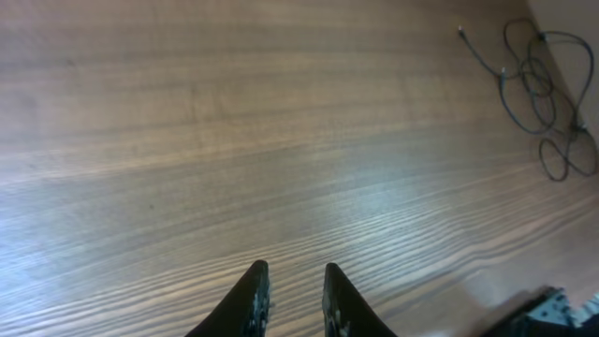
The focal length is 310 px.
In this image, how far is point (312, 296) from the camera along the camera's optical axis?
0.383 m

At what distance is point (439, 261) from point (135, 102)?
48.9 cm

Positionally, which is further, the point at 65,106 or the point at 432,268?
the point at 432,268

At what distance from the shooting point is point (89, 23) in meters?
0.368

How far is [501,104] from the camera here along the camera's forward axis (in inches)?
25.82

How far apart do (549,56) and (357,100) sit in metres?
0.668

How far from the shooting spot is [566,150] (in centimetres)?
70.9

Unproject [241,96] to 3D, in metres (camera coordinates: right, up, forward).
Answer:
(-0.082, 0.101, 0.420)

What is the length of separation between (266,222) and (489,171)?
1.491 feet

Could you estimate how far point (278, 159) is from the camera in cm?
41.6

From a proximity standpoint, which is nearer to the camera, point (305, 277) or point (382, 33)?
point (305, 277)

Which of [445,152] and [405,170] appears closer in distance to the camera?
[405,170]

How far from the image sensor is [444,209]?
510mm

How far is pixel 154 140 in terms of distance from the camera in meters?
0.361

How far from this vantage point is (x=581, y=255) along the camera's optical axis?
0.626 meters

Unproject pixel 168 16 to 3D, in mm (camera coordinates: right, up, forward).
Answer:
(-179, 209, 410)

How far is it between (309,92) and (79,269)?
36.1 cm

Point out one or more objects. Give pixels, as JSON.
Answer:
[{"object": "cables", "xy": [540, 92]}]
